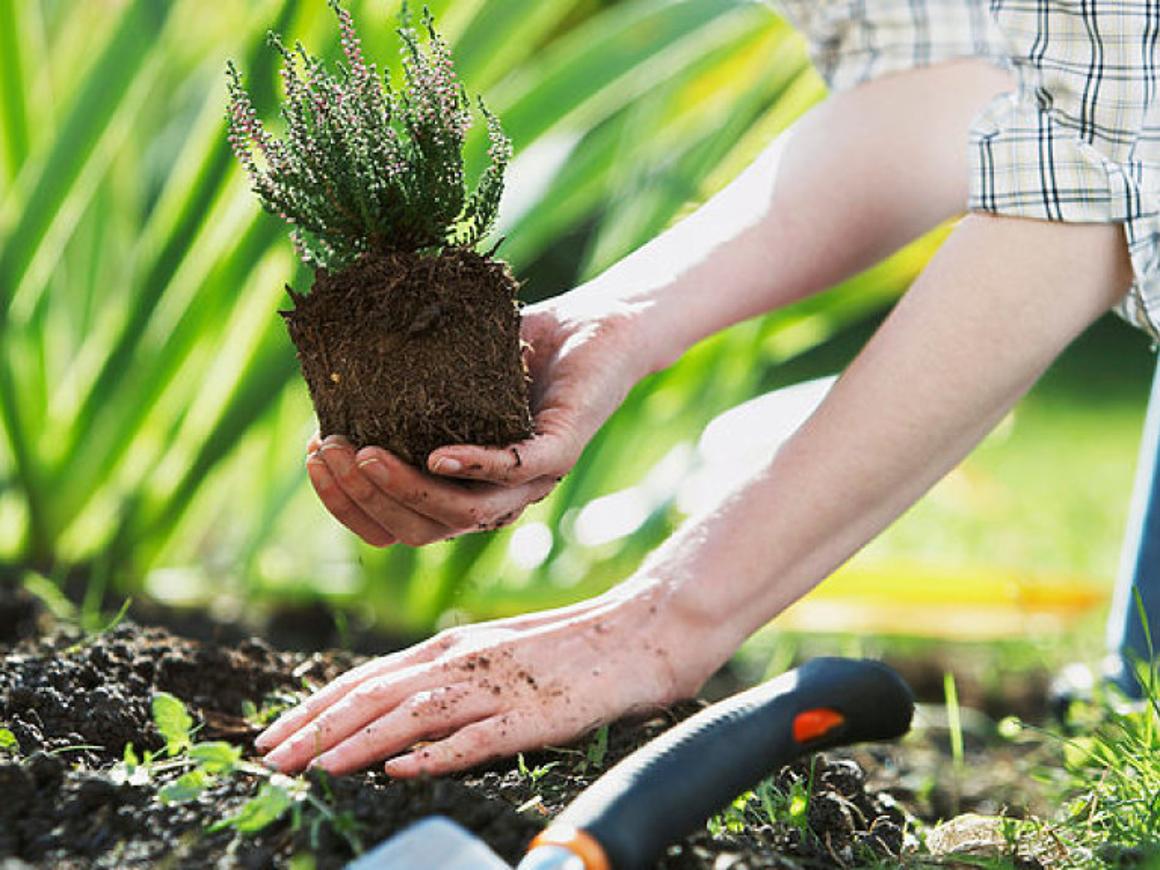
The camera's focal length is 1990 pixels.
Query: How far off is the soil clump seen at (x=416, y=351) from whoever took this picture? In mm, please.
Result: roughly 806mm
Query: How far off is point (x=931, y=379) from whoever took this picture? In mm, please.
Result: roughly 890mm
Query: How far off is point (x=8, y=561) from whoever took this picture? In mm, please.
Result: roughly 1173mm
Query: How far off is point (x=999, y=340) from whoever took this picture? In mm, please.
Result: roughly 887mm
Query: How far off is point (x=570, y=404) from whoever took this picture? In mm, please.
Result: roughly 853mm
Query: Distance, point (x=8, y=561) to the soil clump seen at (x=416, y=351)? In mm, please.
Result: roughly 469mm
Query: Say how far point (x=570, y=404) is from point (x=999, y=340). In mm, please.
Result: roughly 196mm
